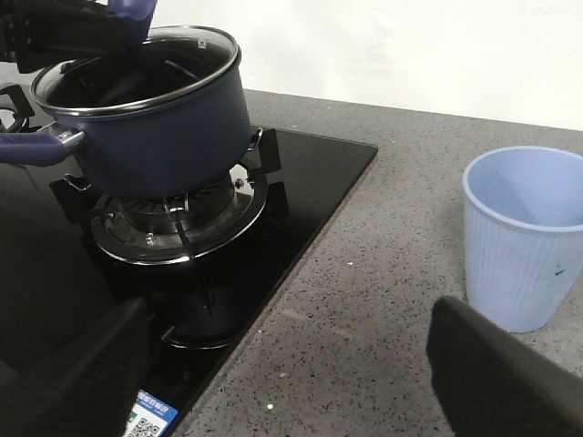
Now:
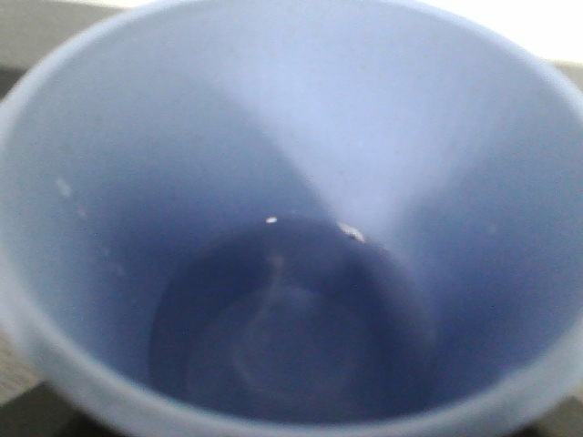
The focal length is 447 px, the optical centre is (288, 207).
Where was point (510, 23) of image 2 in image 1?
out of view
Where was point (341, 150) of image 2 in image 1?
[529, 174]
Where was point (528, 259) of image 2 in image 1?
out of view
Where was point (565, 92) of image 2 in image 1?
out of view
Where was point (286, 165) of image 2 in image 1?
[505, 179]
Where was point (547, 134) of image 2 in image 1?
out of view
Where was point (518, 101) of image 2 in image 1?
out of view
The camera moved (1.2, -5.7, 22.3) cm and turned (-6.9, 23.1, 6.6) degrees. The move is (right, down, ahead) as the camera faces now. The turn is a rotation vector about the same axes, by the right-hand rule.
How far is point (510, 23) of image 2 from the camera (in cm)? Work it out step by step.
Same point in image 1: out of view, so can't triangulate
Depth ≈ 33.8 cm
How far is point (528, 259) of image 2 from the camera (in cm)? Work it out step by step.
Same point in image 1: out of view, so can't triangulate
Depth ≈ 7.5 cm
